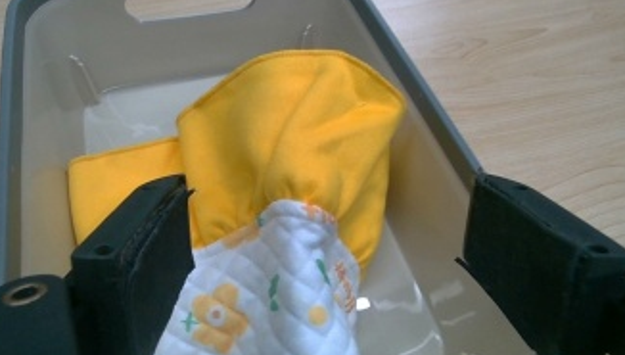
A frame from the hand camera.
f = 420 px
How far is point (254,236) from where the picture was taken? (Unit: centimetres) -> 18.2 centimeters
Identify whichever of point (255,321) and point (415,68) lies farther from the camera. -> Point (415,68)
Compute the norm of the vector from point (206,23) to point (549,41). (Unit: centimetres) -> 31.8 centimeters
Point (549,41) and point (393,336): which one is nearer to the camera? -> Point (393,336)
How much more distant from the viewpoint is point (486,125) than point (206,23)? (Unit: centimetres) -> 5.2 centimeters
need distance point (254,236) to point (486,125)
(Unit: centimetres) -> 22.7 centimeters
